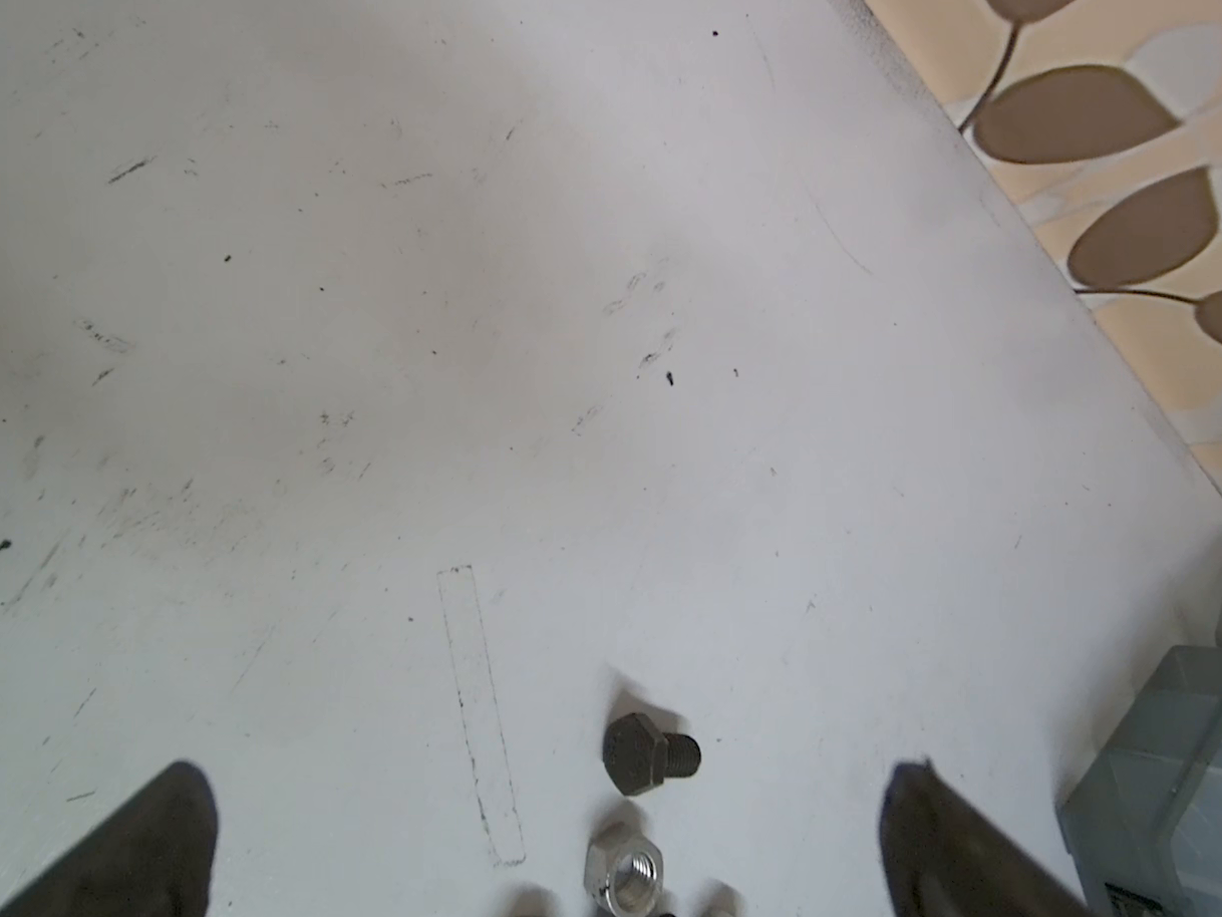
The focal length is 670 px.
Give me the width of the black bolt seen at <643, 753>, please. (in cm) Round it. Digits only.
3

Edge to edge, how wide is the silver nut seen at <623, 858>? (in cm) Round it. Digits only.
3

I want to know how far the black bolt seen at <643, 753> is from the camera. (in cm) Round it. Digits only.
22

